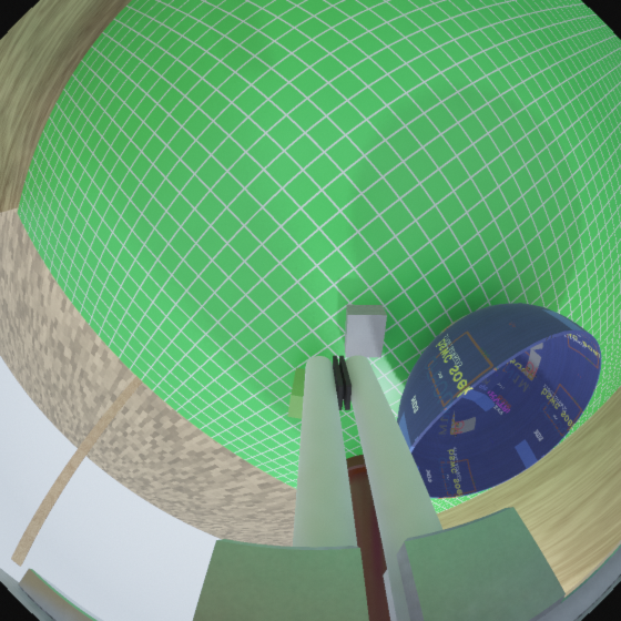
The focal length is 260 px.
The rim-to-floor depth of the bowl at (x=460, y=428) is 10.5cm.
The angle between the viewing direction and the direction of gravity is 25 degrees.
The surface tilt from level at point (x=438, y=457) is 75 degrees.
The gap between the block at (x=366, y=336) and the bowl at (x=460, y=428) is 3.0cm.
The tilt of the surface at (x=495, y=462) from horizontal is 85 degrees.
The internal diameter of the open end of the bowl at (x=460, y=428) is 20.0cm.
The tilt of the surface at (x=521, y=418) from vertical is 19 degrees.
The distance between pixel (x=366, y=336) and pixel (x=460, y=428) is 18.7cm.
